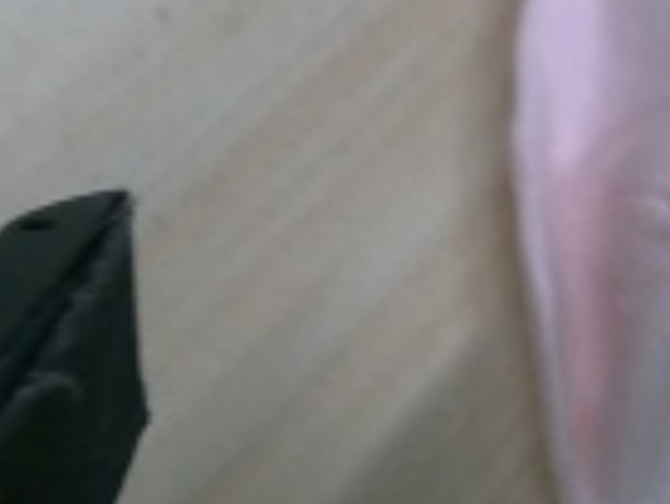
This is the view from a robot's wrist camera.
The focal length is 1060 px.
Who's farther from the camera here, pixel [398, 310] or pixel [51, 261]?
My answer is pixel [398, 310].
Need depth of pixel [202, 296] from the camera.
Its depth is about 13.2 centimetres.
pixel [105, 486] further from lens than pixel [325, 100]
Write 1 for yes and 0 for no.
0
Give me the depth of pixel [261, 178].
13.7 centimetres.
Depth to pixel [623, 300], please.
12.7 centimetres, roughly.
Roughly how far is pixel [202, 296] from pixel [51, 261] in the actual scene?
~4.8 centimetres
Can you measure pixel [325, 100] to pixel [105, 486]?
It comes to 6.6 centimetres.
